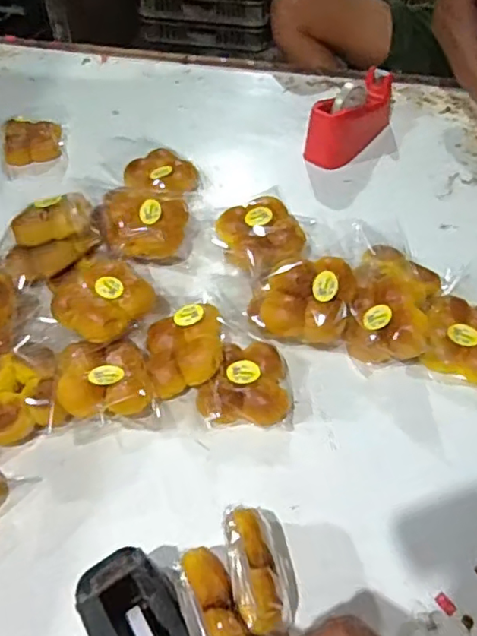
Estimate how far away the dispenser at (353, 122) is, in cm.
104.0
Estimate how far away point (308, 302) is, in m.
0.720
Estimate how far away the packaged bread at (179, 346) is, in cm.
73.7
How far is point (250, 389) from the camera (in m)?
0.695
